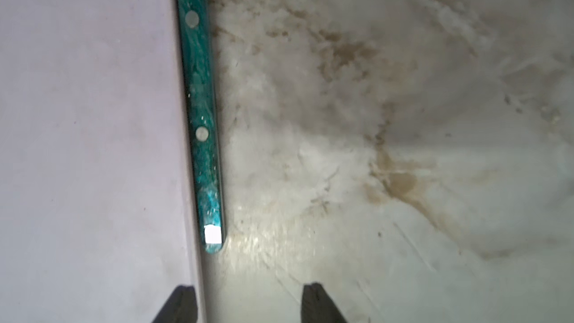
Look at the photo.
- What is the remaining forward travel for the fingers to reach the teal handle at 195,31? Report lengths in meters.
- 0.068 m from the fingertips.
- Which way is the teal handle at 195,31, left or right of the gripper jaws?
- Left, as far as I can tell.
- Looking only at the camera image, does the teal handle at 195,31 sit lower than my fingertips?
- No.
